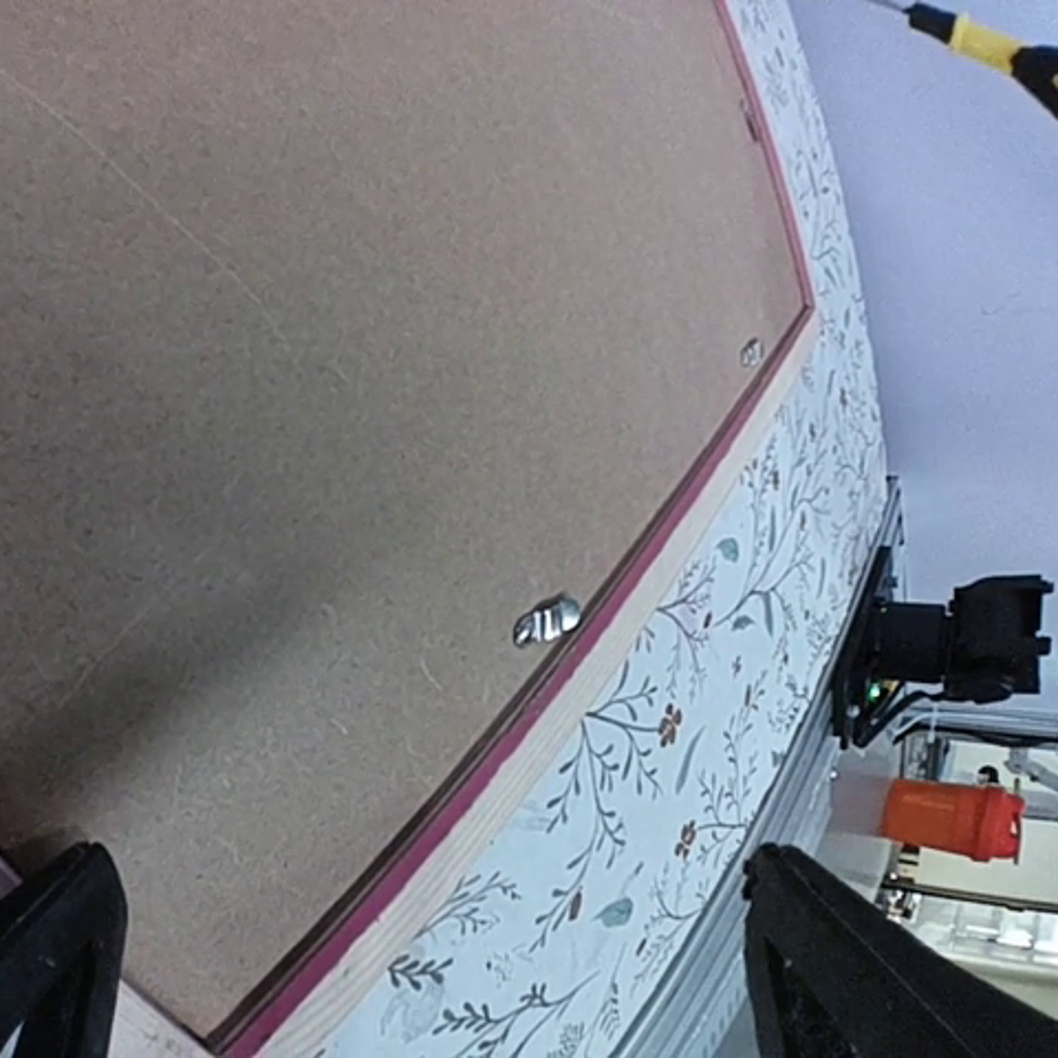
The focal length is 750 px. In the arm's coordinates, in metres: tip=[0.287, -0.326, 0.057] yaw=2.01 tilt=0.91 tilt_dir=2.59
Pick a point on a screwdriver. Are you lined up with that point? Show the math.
Screwdriver: at (968, 38)
Going straight down, the gripper lands at: (256, 814)
Offset right in the picture ≈ 0.221 m
Offset up in the picture ≈ 0.238 m
Picture right, in the arm's axes = (cos(yaw), sin(yaw)) = (cos(2.01), sin(2.01)) = (-0.425, 0.905)
Picture up, in the arm's axes = (-sin(yaw), cos(yaw)) = (-0.905, -0.425)
Move = offset right × picture right + offset up × picture up = 0.221 × (-0.425, 0.905) + 0.238 × (-0.905, -0.425) = (-0.309, 0.099) m
Goal = tip + move = (0.287, -0.326) + (-0.309, 0.099) = (-0.022, -0.227) m
Distance to move = √((-0.309)² + 0.099²) = 0.324 m
Lined up (within 0.02 m)? 0.324 ≥ 0.02, so no
